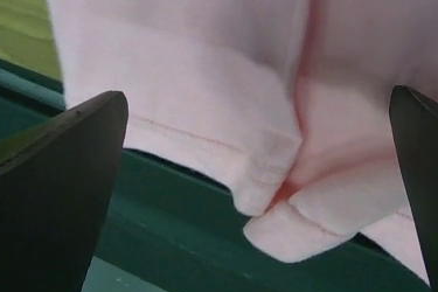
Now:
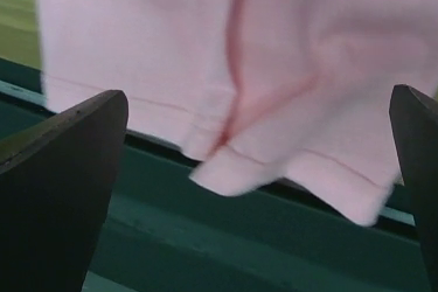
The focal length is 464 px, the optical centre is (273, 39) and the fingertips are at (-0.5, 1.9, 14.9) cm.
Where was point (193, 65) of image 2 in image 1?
[247, 101]
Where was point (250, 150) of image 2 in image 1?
[319, 215]
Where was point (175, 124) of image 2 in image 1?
[224, 164]
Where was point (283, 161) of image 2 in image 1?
[359, 229]
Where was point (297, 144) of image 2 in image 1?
[379, 214]
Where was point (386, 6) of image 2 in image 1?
out of view
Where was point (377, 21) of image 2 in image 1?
out of view
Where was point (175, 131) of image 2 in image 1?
[224, 171]
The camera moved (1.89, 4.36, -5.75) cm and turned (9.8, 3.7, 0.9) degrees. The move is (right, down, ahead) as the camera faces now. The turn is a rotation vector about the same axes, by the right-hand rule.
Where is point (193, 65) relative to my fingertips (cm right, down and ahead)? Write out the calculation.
In image 1: (247, 101)
Lens distortion: small
With the camera's turn undone = (247, 101) rotated by (-9.8, -3.7, -0.9) degrees = (217, 186)
Shift in y = 186 − 65 = 121 px
Pixels from centre = 186 − 39 = 147 px
Depth = (focal length × move down − pixels from centre × move ahead) ÷ shift = (464 × 4.36 − 147 × (-5.75)) ÷ 121 = (2023.04 − (-845.25)) ÷ 121 = 2868.29 ÷ 121 = 23.7 cm
Right of the camera = (x − centre x) × depth ÷ focal length = (193 − 273) × 23.7 ÷ 464 = -4.1 cm
Down from the camera = (y − centre y) × depth ÷ focal length = (65 − 39) × 23.7 ÷ 464 = 1.3 cm
Offset = (right, down, depth) − fingertips = (-4.1, 1.3, 23.7) − (-0.5, 1.9, 14.9) = (-3.6, -0.6, 8.8) cm
Is that point where the fingertips would close? no
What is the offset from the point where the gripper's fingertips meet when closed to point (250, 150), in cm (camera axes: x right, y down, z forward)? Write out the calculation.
In image 1: (319, 215)
Lens distortion: small
With the camera's turn undone = (319, 215) rotated by (-9.8, -3.7, -0.9) degrees = (295, 311)
Shift in y = 311 − 150 = 161 px
Pixels from centre = 311 − 39 = 272 px
Depth = (focal length × move down − pixels from centre × move ahead) ÷ shift = (464 × 4.36 − 272 × (-5.75)) ÷ 161 = (2023.04 − (-1564)) ÷ 161 = 3587.04 ÷ 161 = 22.3 cm
Right of the camera = (x − centre x) × depth ÷ focal length = (250 − 273) × 22.3 ÷ 464 = -1.1 cm
Down from the camera = (y − centre y) × depth ÷ focal length = (150 − 39) × 22.3 ÷ 464 = 5.3 cm
Offset = (right, down, depth) − fingertips = (-1.1, 5.3, 22.3) − (-0.5, 1.9, 14.9) = (-0.6, 3.4, 7.4) cm
Is that point where the fingertips would close? no
